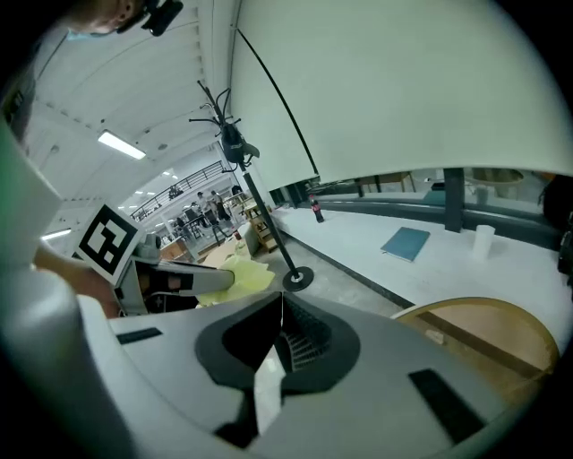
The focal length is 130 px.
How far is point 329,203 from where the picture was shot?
4.218 feet

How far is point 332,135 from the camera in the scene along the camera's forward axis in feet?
2.214

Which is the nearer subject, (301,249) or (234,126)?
(234,126)

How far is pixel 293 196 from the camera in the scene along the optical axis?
1864mm

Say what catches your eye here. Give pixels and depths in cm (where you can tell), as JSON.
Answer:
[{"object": "bin", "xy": [488, 333]}, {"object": "trash", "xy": [243, 274], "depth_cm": 18.0}]

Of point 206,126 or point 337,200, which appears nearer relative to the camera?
point 337,200

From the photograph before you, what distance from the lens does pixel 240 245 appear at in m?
1.206

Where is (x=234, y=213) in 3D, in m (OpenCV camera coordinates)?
(-1.452, -0.411, 3.754)

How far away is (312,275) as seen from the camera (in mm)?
1113

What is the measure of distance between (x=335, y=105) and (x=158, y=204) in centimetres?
536.3

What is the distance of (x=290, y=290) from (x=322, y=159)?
40.92 inches

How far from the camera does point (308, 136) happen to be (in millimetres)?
848

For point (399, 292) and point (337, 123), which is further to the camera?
point (337, 123)

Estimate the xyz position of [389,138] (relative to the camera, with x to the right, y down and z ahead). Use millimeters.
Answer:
(438, -372, 416)

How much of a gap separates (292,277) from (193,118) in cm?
347.8

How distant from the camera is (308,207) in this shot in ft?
5.342

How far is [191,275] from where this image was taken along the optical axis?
0.126 m

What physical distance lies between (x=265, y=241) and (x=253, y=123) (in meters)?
1.674
